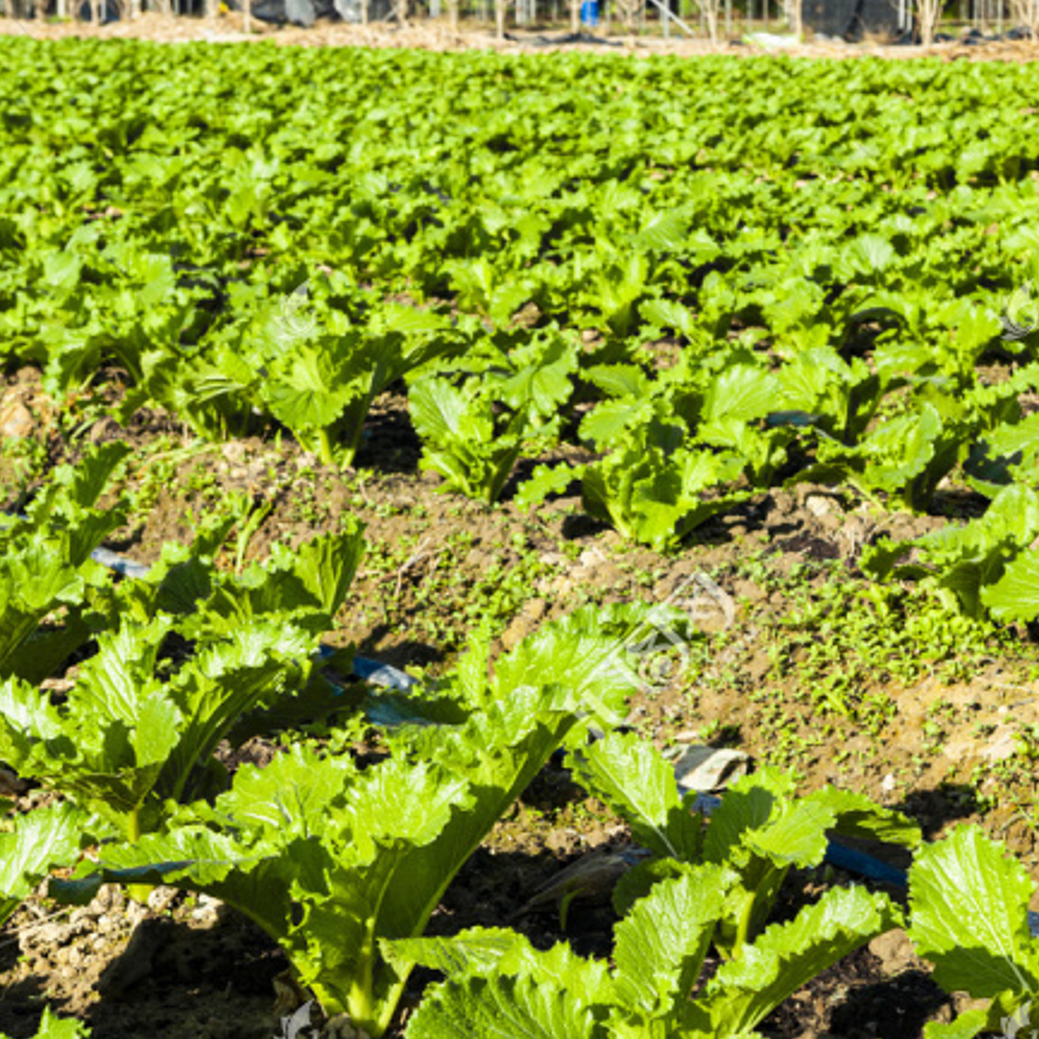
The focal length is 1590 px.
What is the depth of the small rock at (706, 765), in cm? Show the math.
Opposite edges: (673, 762), (744, 770)
Real span ≈ 19.7 cm
Span in the image = sqrt((744 - 673)^2 + (770 - 762)^2) = 71 px
Distance from the camera = focal length * real span / span in the image = 1590 * 19.7 / 71 = 441.2 cm
